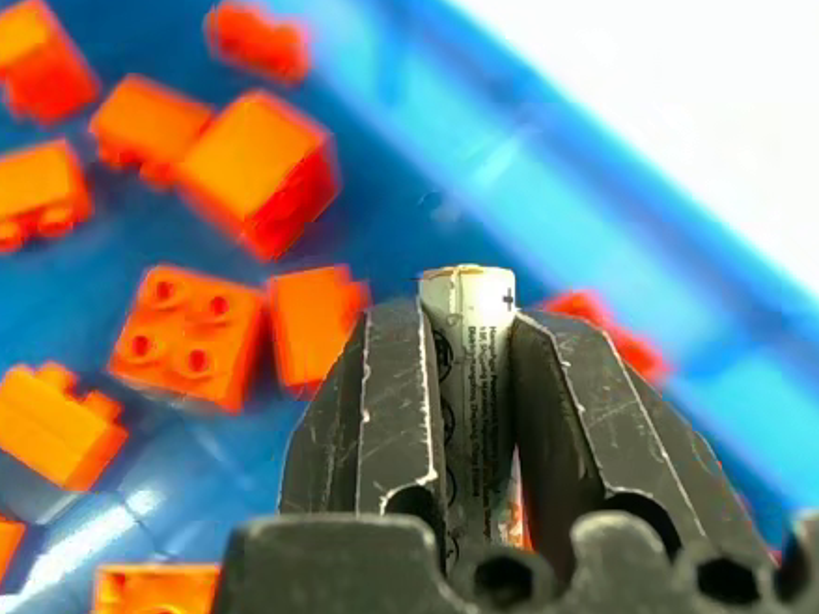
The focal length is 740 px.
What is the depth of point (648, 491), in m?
0.06
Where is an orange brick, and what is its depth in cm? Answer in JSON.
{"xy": [189, 344], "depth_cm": 17.8}
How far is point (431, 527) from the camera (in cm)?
6.3
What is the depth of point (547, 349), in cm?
8.2
